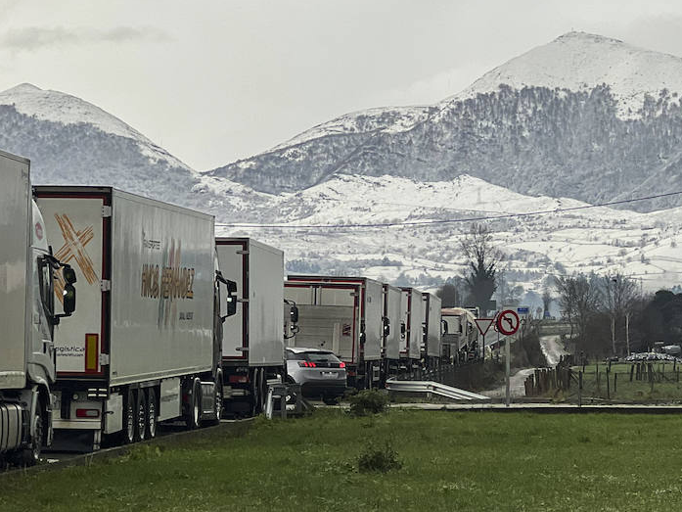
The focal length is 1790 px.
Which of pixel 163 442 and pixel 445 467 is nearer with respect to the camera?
pixel 445 467

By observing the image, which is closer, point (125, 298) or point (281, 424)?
point (125, 298)

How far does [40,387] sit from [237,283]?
1405 centimetres

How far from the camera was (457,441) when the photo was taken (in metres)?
31.0

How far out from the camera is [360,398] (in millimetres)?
43090

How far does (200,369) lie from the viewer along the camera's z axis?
3511cm

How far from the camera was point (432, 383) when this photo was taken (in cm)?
6622

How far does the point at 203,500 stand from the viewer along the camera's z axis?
1851 centimetres

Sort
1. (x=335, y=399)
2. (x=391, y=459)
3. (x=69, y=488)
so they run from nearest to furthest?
(x=69, y=488), (x=391, y=459), (x=335, y=399)

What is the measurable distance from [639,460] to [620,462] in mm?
652

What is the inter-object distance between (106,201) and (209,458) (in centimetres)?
466

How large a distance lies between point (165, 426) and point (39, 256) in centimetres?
1162

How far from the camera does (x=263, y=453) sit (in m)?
26.6

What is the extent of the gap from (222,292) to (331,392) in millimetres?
12602

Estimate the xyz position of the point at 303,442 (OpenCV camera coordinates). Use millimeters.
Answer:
(-626, 3132, 30244)

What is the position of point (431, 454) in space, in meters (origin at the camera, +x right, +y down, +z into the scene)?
(1.36, 2.97, 26.83)

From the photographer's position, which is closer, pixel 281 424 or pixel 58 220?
pixel 58 220

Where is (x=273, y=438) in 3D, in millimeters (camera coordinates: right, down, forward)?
(-1198, 3231, 31870)

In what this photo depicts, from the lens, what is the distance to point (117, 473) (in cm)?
2213

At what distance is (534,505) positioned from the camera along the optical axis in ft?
60.7

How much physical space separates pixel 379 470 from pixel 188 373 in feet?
36.8

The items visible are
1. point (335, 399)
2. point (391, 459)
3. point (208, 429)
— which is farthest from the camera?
point (335, 399)

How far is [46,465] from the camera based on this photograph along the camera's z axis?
23.1 meters
